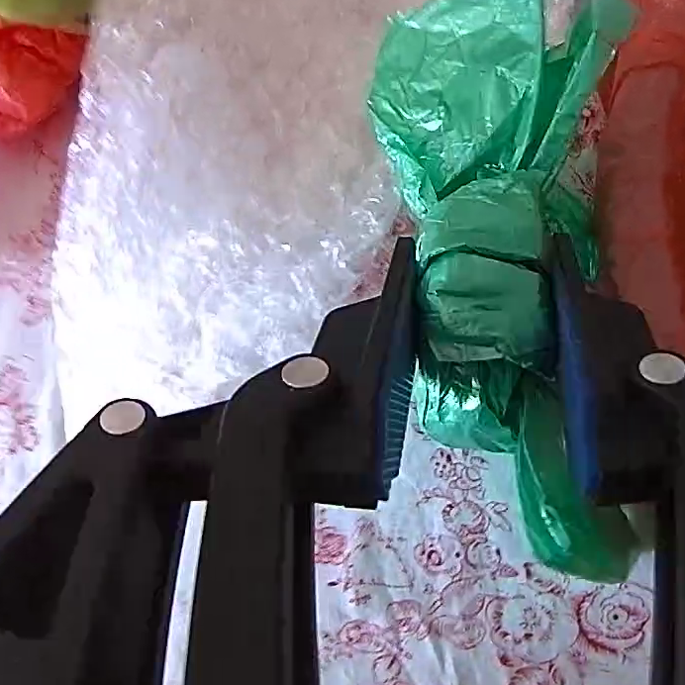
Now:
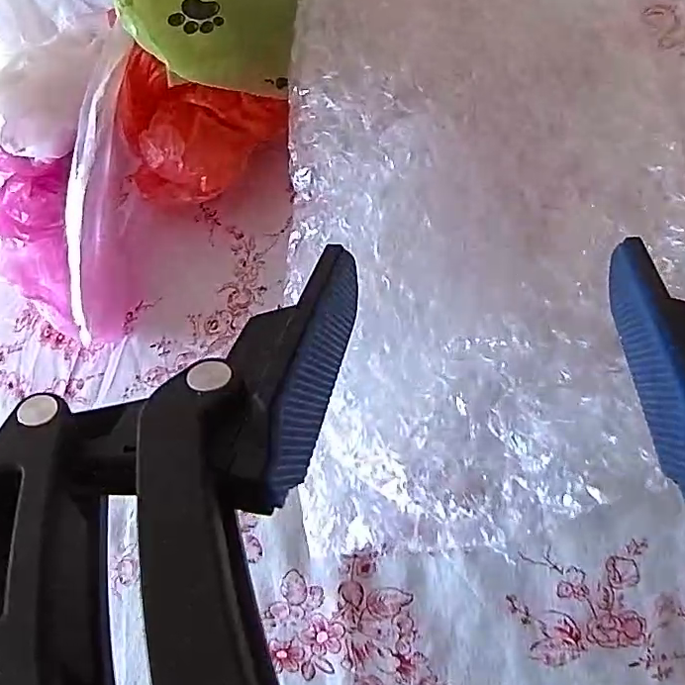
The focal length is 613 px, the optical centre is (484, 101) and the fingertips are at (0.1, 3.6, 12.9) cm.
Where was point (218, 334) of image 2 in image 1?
[29, 249]
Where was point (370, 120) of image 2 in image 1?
[143, 46]
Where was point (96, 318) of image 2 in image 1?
out of view
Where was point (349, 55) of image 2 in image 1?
out of view
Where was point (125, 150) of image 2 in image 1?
out of view
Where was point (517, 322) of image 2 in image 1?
[237, 227]
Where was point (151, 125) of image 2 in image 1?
out of view
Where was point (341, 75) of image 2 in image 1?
[128, 9]
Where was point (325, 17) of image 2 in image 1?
out of view
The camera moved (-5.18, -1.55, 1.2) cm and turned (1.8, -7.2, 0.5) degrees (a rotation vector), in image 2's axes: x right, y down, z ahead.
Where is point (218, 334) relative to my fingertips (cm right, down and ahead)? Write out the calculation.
Same point in image 1: (29, 249)
Lens distortion: too large to triangulate
Depth by eye ≈ 16.6 cm
Right of the camera ≈ -8.2 cm
Down from the camera ≈ 7.1 cm
Offset = (right, down, depth) - fingertips = (-8.2, 7.1, 16.6) - (0.1, 3.6, 12.9) = (-8.3, 3.5, 3.7) cm
If I closed now, would that point be between the fingertips? no
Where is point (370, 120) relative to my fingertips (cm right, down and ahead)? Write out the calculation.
Same point in image 1: (143, 46)
Lens distortion: too large to triangulate
Depth by eye ≈ 18.3 cm
Right of the camera = (x - centre x) × depth / focal length = (370 - 484) × 18.3 / 613 = -3.4 cm
Down from the camera = (y - centre y) × depth / focal length = (120 - 101) × 18.3 / 613 = 0.6 cm
Offset = (right, down, depth) - fingertips = (-3.4, 0.6, 18.3) - (0.1, 3.6, 12.9) = (-3.5, -3.0, 5.4) cm
If I closed now, would that point be between the fingertips? no
